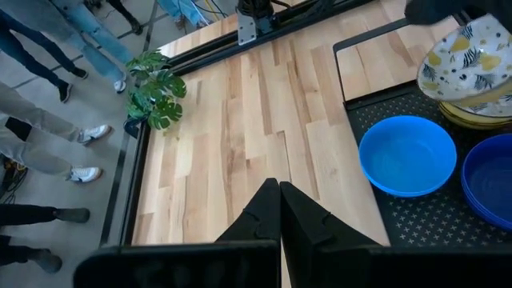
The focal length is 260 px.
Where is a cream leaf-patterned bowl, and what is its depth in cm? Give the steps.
Location: (465, 72)
Endpoints: (464, 26), (464, 110)
Span in pixels = 110 - 26 = 84 px
Real span: about 10.9 cm
Distance = focal length * real span / span in pixels = 260 * 10.9 / 84 = 33.7 cm
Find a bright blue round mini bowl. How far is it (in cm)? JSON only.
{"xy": [408, 152], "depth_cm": 40.1}
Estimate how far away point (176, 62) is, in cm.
75.9
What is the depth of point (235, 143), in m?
0.559
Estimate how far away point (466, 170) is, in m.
0.329
